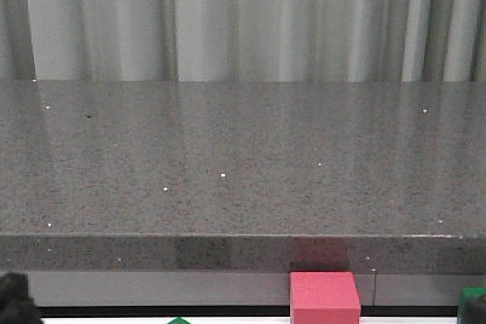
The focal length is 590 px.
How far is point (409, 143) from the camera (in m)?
0.80
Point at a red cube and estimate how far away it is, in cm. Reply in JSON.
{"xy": [324, 296], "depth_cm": 52.9}
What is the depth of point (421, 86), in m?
1.09
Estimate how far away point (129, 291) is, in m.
0.60
